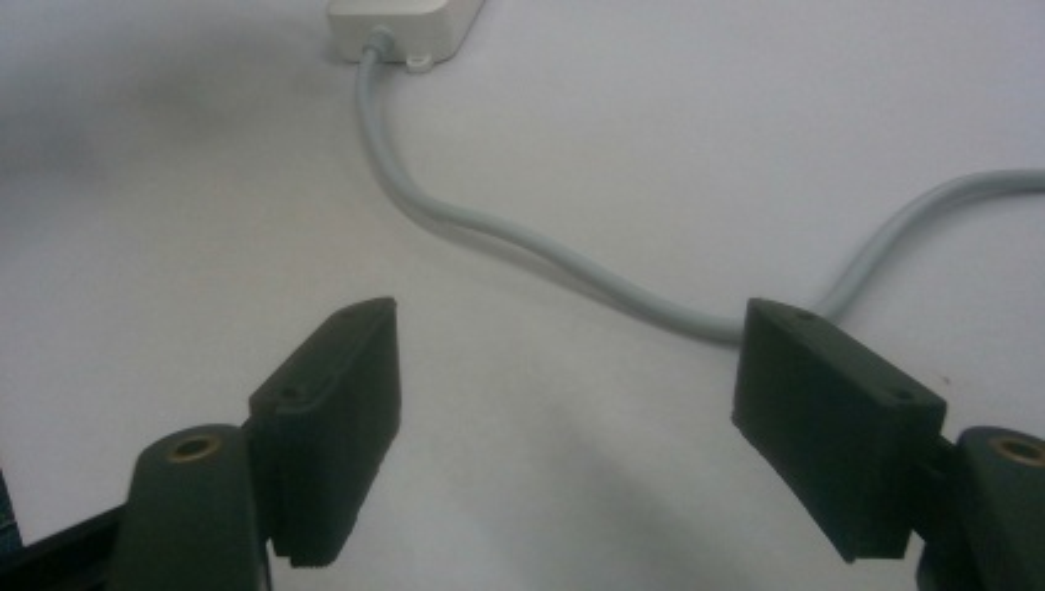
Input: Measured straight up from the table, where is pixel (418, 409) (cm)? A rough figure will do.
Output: 0 cm
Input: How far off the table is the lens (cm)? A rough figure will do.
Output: 15 cm
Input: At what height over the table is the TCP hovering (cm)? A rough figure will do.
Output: 6 cm
